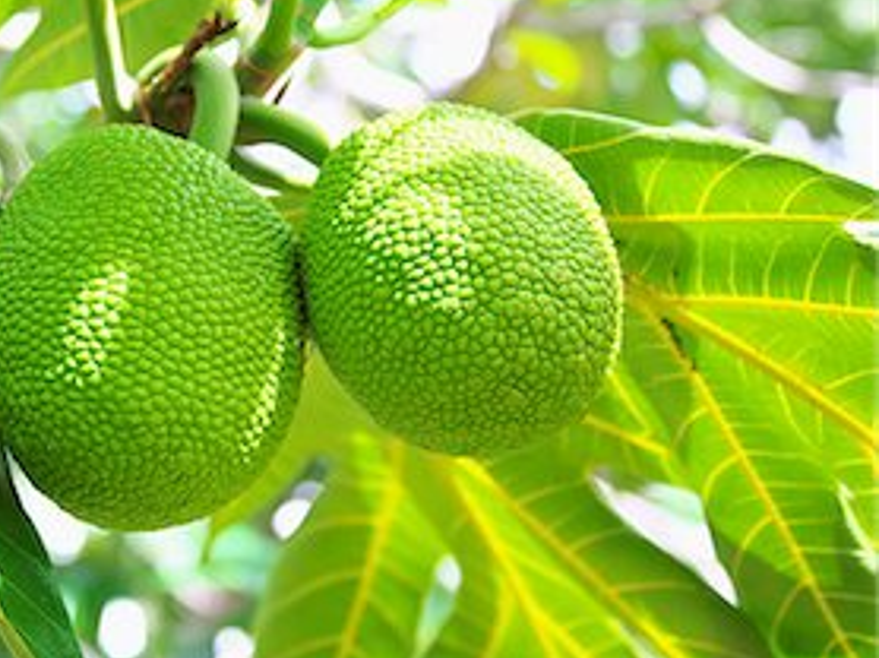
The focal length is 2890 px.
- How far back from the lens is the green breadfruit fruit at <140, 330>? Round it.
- 1.04 meters
